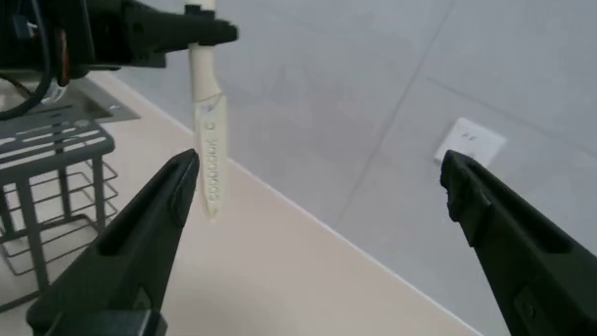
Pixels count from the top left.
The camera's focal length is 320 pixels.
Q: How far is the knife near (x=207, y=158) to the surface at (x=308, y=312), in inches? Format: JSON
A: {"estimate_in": 13.4}
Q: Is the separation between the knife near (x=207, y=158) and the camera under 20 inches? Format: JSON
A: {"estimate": true}
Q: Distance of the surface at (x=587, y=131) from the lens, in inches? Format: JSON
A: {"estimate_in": 19.0}
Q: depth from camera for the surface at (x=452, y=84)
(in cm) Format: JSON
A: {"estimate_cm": 55.8}
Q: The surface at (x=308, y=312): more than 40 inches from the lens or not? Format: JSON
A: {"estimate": false}
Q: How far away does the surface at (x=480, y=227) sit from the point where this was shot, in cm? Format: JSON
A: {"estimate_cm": 9.4}
